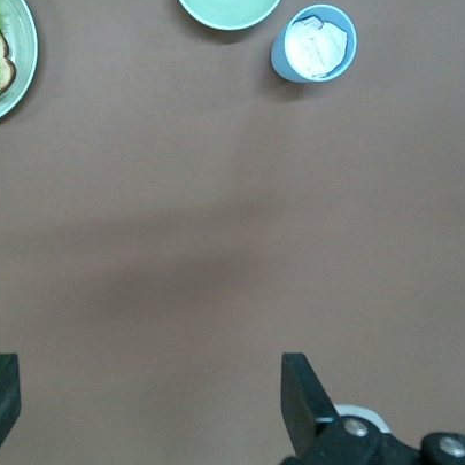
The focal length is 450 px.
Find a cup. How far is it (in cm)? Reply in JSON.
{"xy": [330, 14], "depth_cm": 48.1}
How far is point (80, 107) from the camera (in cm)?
56.3
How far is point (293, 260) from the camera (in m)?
0.611
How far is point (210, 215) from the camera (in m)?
0.594
